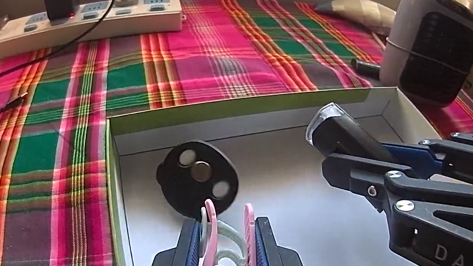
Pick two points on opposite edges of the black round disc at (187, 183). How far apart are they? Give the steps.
Real span ≈ 4.2 cm
Opposite edges: (164, 195), (231, 164)
Span in pixels = √((231 - 164)² + (195 - 164)²) = 74 px
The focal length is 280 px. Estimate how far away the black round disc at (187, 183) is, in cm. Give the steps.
Depth = focal length × real span / span in pixels = 280 × 4.2 / 74 = 15.9 cm
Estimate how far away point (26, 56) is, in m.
0.264
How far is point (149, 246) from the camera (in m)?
0.143
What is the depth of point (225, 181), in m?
0.154
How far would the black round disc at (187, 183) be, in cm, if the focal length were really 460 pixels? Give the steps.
Depth = focal length × real span / span in pixels = 460 × 4.2 / 74 = 26.1 cm
